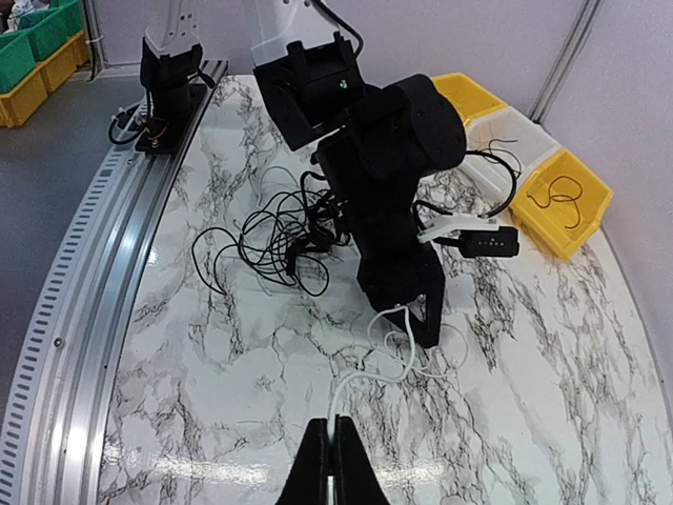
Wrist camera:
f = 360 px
dist the surface at <82, 403> to the surface at <186, 59> = 444 millimetres
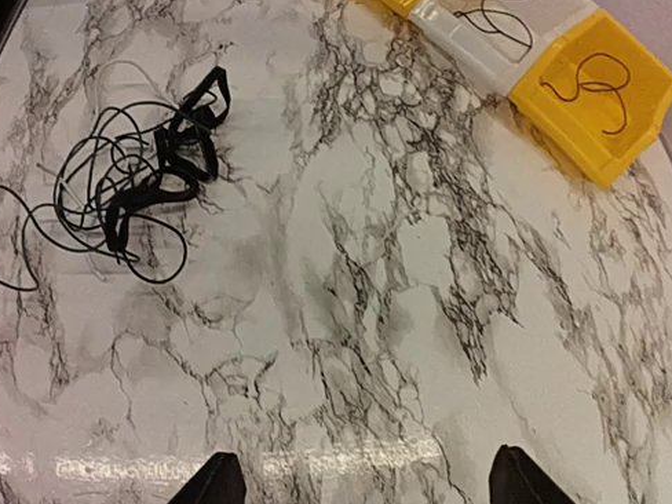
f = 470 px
dist the surface at <73, 384> to the surface at <437, 128> = 334 millimetres
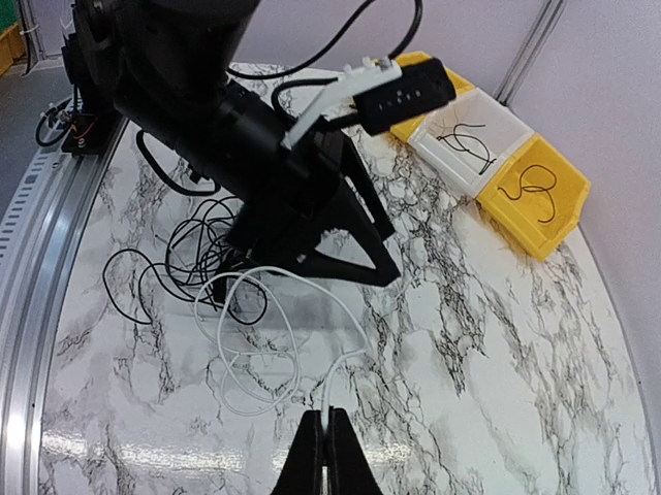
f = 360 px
dist the white bin at <470, 128> to the surface at <102, 23> = 550 millimetres
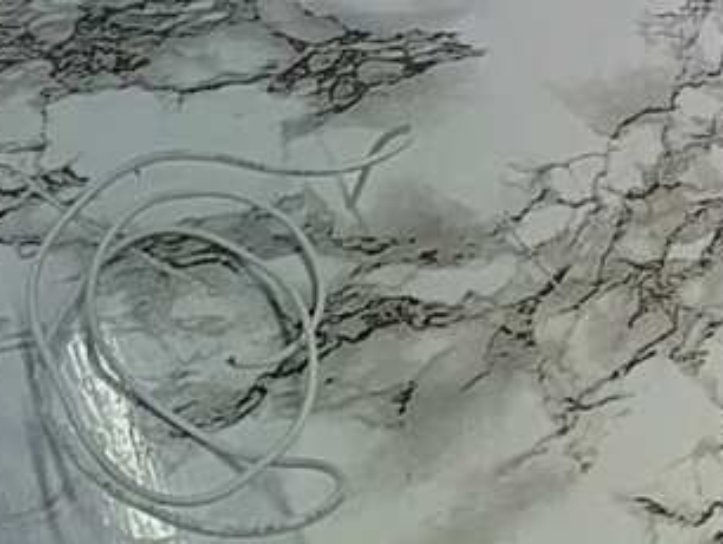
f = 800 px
dist the surface at <336, 100> to the surface at <218, 481> = 103 millimetres
